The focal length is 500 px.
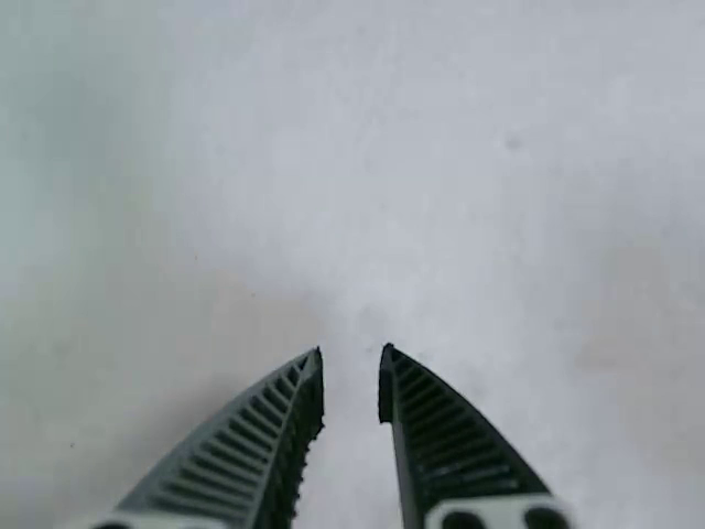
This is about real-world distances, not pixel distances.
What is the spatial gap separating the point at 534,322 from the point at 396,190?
57mm

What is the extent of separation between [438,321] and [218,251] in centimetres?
6.8

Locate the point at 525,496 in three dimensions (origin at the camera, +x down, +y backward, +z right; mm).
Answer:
(37, -78, 29)

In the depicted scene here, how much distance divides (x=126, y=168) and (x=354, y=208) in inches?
2.77

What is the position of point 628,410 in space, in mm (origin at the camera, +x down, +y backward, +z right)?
(43, -143, 81)

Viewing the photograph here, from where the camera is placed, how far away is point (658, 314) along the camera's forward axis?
14.9 centimetres

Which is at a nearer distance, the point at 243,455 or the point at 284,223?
the point at 243,455

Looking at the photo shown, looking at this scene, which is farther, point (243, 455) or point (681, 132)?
point (681, 132)

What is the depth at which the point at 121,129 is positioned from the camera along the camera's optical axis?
0.155m

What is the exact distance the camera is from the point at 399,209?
0.501 feet

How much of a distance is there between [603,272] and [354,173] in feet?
0.265

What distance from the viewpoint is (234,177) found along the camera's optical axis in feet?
0.504

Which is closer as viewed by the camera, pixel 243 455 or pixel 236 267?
pixel 243 455

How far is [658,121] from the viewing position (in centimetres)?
16.2

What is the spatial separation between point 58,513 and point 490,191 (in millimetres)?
153

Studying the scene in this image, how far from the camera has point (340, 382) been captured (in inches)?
5.57

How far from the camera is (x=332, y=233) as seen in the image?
0.151m

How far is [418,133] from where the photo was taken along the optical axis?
0.158 meters

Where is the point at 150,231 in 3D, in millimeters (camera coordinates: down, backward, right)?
(-8, -150, -57)

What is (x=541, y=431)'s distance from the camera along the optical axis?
141mm

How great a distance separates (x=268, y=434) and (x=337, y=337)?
0.050 metres
